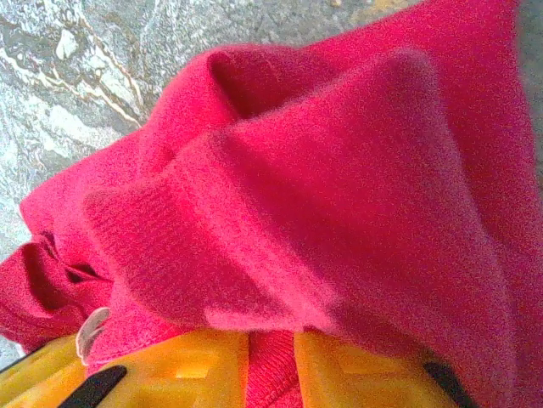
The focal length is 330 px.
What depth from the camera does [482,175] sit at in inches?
2.51

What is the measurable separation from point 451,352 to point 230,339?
0.148ft

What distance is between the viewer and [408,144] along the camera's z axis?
0.189 ft

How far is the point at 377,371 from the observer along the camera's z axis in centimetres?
6.3

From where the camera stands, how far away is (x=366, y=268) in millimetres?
61

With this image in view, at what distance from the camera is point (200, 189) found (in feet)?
0.213

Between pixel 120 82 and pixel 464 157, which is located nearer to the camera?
pixel 464 157

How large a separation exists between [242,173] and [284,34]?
38mm

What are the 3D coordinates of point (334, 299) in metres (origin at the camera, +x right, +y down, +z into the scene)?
(0.011, 0.017, 0.060)

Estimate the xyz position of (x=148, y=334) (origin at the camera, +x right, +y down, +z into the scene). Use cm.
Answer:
(-3.2, 3.3, 8.3)

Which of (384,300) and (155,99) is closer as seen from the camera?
(384,300)

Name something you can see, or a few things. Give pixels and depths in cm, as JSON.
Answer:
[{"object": "t-shirt", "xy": [322, 195], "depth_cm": 6.2}]

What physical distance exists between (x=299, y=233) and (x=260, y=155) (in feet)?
0.054

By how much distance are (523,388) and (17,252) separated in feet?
0.649

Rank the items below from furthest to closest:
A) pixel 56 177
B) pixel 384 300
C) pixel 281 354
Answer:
pixel 56 177
pixel 281 354
pixel 384 300

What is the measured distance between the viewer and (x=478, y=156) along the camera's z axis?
63mm

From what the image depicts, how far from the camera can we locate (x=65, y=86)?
0.448ft

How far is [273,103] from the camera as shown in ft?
0.239
